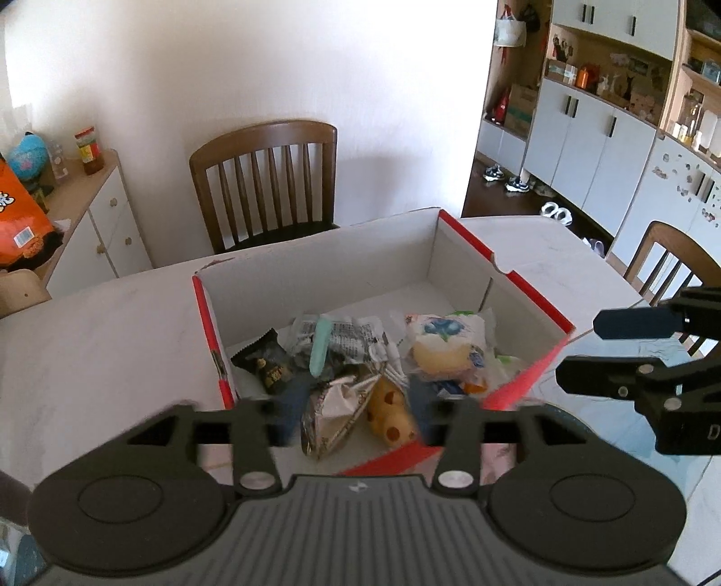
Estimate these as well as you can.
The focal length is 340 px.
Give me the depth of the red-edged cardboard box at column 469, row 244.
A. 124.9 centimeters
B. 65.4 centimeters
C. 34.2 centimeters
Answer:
C
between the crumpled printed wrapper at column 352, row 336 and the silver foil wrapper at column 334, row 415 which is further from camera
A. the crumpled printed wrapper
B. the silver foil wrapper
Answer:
A
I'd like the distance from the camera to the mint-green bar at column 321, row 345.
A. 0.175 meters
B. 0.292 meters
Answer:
B
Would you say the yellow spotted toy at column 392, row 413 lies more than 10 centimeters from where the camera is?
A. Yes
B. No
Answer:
A
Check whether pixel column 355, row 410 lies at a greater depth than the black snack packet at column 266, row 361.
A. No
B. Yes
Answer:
A
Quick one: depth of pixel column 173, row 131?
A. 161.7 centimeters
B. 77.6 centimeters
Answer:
B
